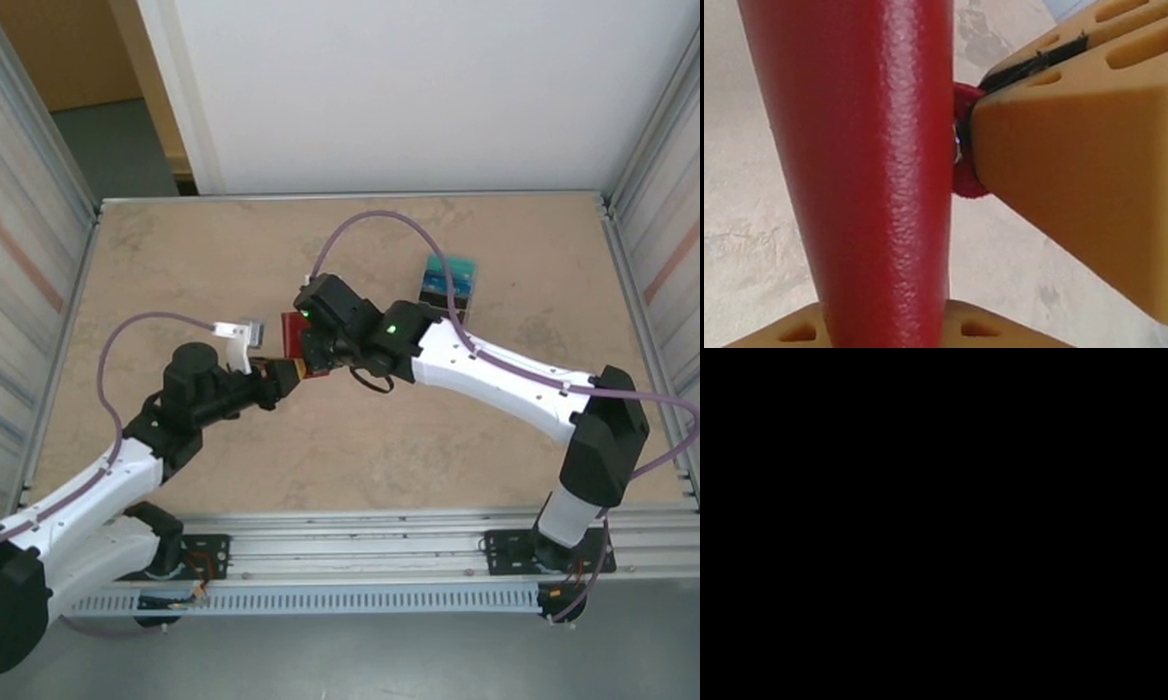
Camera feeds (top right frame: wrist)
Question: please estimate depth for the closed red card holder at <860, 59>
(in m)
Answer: Around 0.053 m.

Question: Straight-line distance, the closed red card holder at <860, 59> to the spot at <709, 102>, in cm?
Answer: ~27.5 cm

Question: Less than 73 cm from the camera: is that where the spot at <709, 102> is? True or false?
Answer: true

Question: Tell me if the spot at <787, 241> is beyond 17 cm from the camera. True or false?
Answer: true

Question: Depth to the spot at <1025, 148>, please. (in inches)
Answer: Somewhere near 3.5 in.

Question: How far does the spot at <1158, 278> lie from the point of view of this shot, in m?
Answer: It's 0.078 m away.

